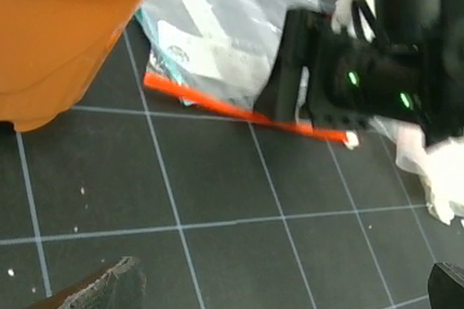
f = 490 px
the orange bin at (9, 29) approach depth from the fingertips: 14 cm
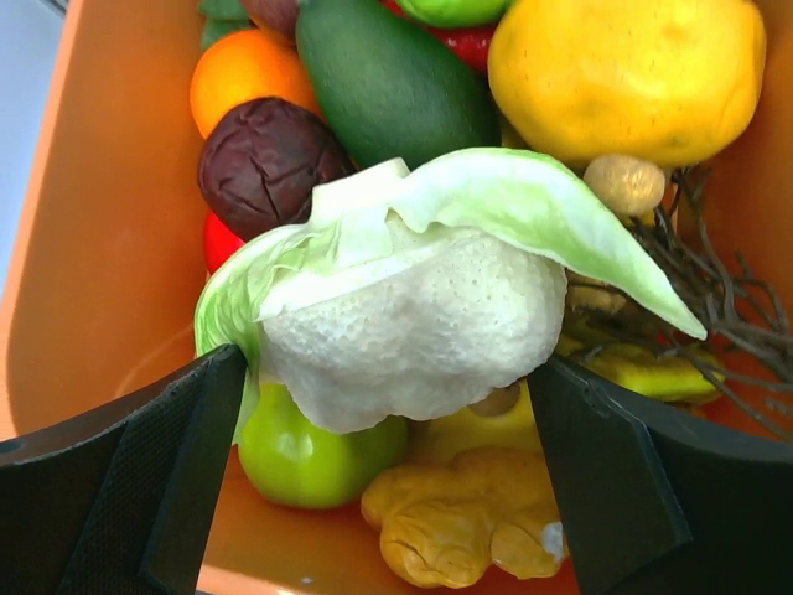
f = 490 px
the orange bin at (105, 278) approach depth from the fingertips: 7 cm
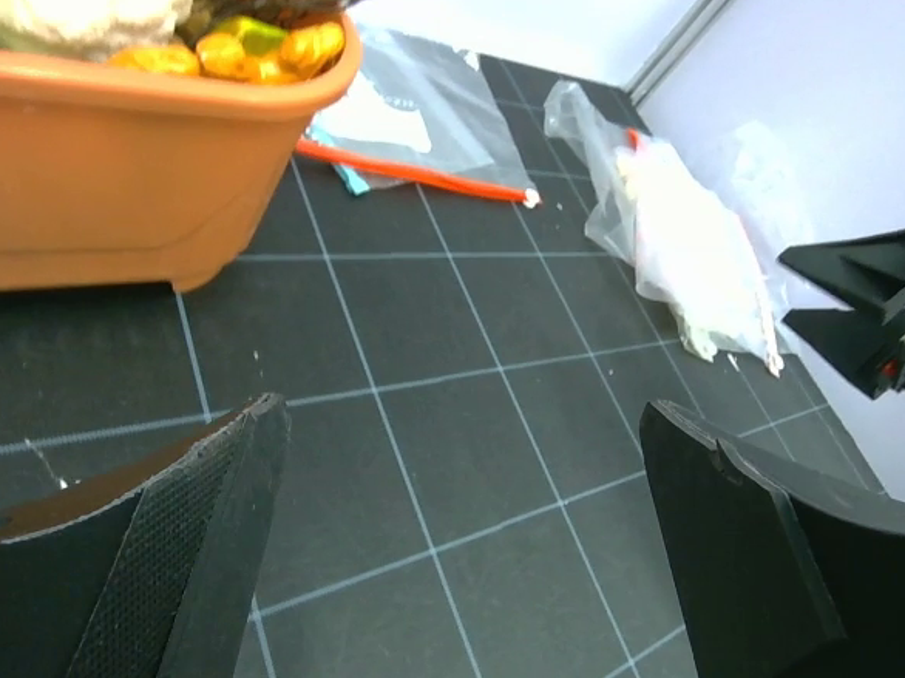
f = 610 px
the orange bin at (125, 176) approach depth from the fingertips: 13 cm
